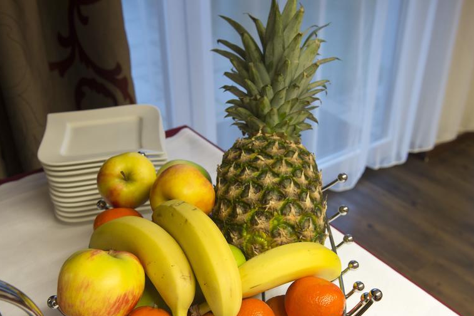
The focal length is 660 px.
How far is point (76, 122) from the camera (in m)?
0.932
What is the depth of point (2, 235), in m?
0.820
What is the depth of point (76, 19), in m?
1.177
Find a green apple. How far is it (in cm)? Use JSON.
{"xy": [100, 286], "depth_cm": 56.6}
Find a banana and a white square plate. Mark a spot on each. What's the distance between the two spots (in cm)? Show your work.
Banana: pixel (207, 268), depth ≈ 59.6 cm
White square plate: pixel (100, 133), depth ≈ 92.9 cm
Difference across the image ≈ 23.7 cm
Depth difference = 92.9 − 59.6 = 33.3 cm
Distance = √(difference across the image² + depth difference²) = √(23.7² + 33.3²) = 40.9 cm
